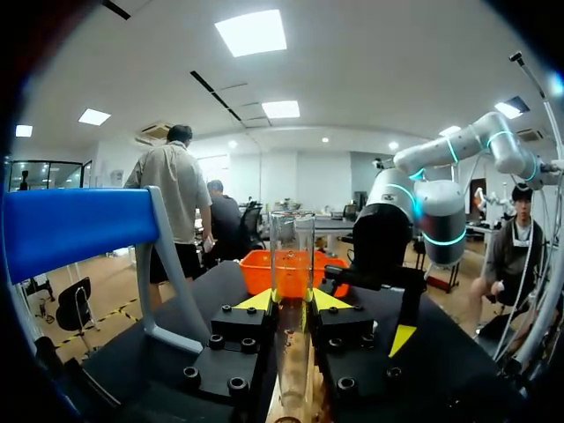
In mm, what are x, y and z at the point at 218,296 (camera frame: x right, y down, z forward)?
(-192, 201, 443)

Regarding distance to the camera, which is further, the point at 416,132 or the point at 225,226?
the point at 416,132

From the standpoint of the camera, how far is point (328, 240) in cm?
354.9

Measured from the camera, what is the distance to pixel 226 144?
174.37 inches

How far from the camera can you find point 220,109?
2.674 meters

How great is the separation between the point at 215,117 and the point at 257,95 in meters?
1.093

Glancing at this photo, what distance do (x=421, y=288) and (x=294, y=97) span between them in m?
3.075

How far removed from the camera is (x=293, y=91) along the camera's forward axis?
7.547ft

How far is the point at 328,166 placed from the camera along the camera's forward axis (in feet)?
16.910

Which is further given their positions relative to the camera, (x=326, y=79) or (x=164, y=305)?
(x=326, y=79)

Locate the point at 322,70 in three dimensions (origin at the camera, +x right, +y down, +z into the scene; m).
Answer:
(0.393, -1.880, 1.749)

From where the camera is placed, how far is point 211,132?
3.661 meters

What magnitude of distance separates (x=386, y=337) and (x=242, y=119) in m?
3.821

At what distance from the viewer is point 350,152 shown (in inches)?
202.38

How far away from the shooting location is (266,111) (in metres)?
2.882

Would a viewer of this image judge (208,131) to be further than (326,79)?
Yes

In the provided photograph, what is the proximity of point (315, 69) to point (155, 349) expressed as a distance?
2.659 meters
